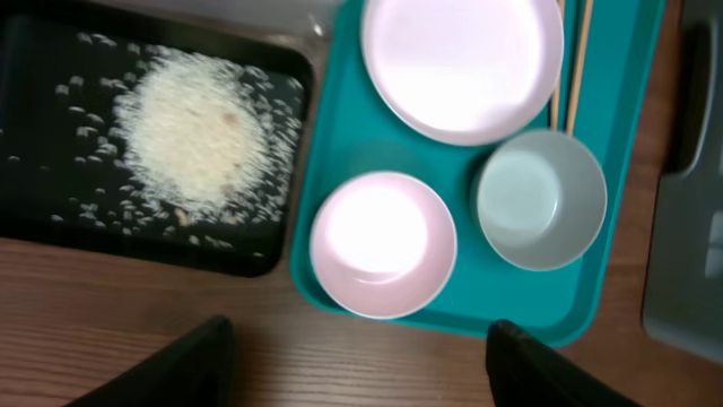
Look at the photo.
Operator: how far left or right do the fingers have to go to be in line with the black tray located at <43, 55>
[cm] Answer in a sentence.
Robot: Measured left/right from the fingertips, the black tray located at <43, 55> sits 26.5 centimetres to the left.
Operator: Give the straight-line distance between the pink bowl located at <382, 231> and the tool tip. [cm] Answer in a sentence.
Robot: From the end effector fingertips to the pink bowl located at <382, 231> it is 24.5 centimetres.
Operator: In the picture from the camera on the wrist, what's the up/down difference between the black tray located at <43, 55> and the gripper's direction line in cm? Answer in a sentence.
Robot: In the gripper's frame, the black tray located at <43, 55> sits relative to its pointing line, up or down, at 5.0 centimetres up.
Operator: remaining end effector advance to the black tray located at <43, 55> in cm? Answer in a sentence.
Robot: Along the gripper's pointing direction, the black tray located at <43, 55> lies ahead of the fingertips by 25.5 centimetres.
